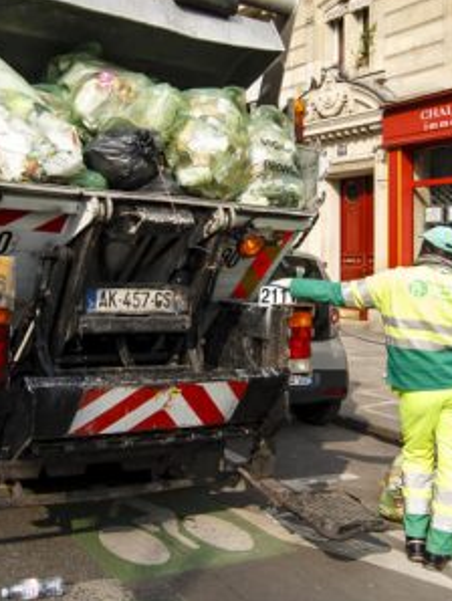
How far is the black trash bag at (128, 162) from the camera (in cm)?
386.3
